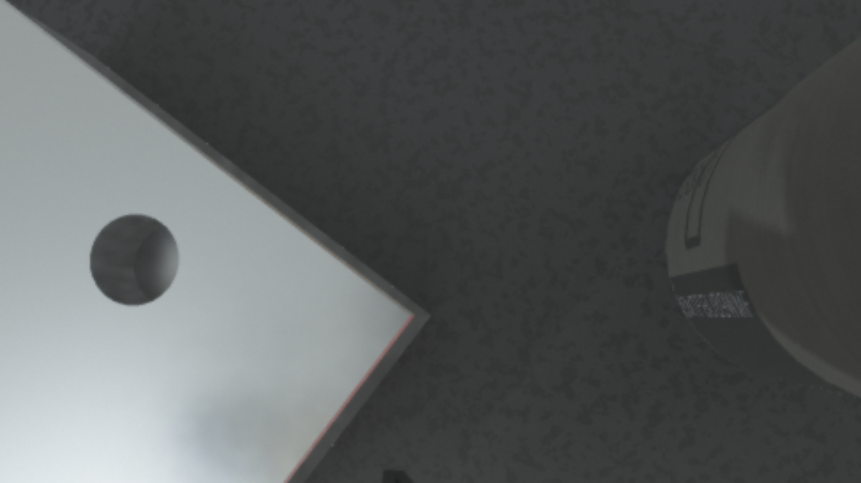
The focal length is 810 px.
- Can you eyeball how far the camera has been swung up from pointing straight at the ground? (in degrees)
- 7 degrees
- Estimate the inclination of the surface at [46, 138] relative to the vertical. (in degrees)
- 90 degrees
